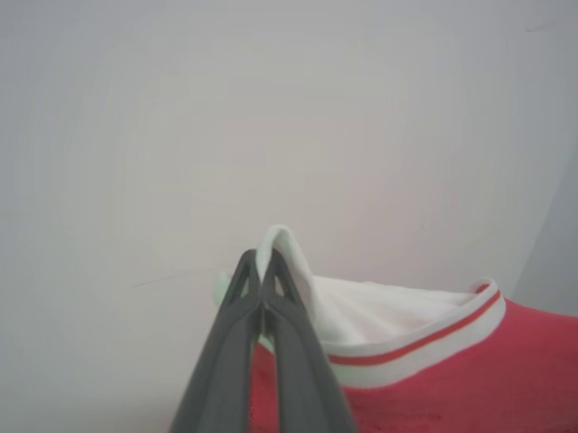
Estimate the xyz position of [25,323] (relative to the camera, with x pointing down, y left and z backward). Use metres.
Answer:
(0.104, 0.252, -0.256)

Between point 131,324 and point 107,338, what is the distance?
0.03m

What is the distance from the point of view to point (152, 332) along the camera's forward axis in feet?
1.00

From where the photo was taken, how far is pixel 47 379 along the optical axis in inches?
10.73

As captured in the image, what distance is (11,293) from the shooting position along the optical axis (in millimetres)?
248

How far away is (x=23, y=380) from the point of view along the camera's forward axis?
26.5 cm

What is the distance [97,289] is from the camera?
0.28 m

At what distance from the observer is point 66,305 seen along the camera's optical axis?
0.27 m

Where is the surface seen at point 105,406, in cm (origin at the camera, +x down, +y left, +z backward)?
(21.1, 20.1, -30.5)

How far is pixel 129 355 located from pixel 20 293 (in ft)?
0.40

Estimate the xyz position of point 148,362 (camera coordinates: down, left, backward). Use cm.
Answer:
(15.9, 15.2, -30.8)

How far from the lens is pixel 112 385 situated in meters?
0.30

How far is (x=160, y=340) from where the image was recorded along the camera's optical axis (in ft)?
1.02

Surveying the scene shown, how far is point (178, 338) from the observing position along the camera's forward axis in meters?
0.32
